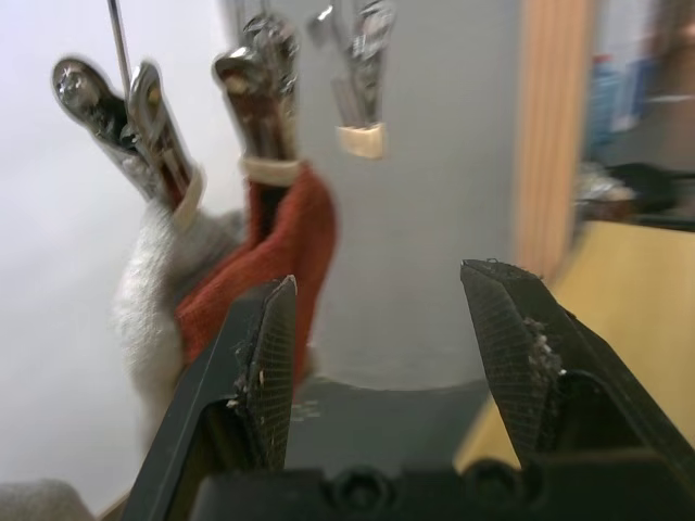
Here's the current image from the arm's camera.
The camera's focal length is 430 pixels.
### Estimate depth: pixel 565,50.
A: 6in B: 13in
B

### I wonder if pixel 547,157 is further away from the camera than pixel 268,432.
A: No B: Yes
B

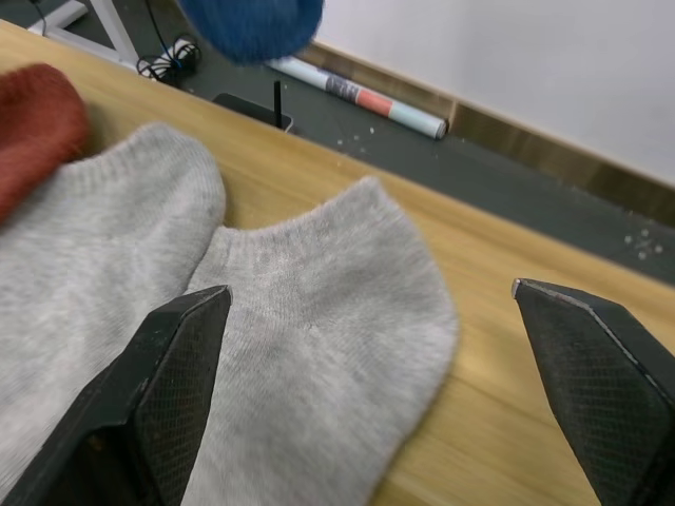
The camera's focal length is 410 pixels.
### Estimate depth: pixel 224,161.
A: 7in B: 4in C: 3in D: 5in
A

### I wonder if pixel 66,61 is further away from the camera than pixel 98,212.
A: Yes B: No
A

